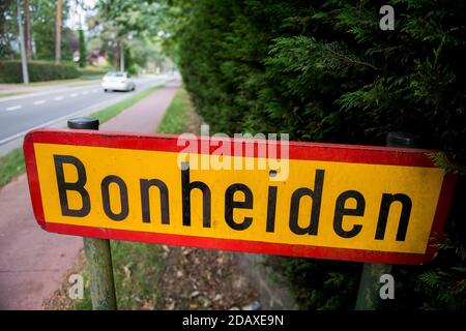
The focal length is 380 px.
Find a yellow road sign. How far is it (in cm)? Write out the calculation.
Position in the image: (239, 199)
Opposite edges: (31, 180), (444, 211)
Apparent size = √((444 − 31)² + (211 − 180)²) = 414 px
Physical size ≈ 101.9 cm
Distance = focal length × physical size / apparent size = 380 × 101.9 / 414 = 93.5 cm
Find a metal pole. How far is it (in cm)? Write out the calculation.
Position in the image: (97, 248)
Opposite edges: (83, 118), (104, 308)
Apparent size = √((104 − 83)² + (308 − 118)²) = 191 px
Physical size ≈ 53.0 cm
Distance = focal length × physical size / apparent size = 380 × 53.0 / 191 = 105.4 cm
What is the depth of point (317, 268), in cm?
148.6
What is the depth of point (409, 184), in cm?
89.5
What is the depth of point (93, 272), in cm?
106.2
